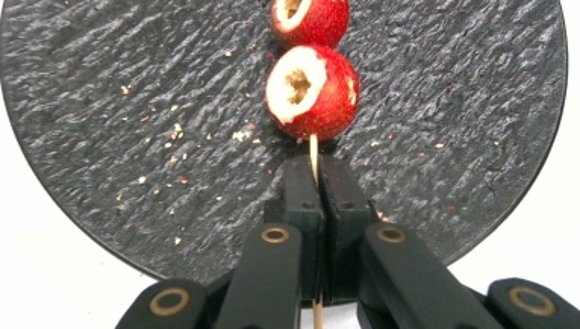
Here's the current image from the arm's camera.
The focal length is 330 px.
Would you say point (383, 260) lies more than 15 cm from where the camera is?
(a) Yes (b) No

(b) No

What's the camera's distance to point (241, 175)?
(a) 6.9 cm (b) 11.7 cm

(b) 11.7 cm

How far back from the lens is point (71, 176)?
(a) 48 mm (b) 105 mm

(b) 105 mm

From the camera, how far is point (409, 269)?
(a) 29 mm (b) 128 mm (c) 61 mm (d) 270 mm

(c) 61 mm

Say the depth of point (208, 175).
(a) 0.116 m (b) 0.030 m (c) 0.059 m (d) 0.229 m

(a) 0.116 m

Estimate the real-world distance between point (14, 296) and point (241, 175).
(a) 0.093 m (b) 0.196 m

(a) 0.093 m

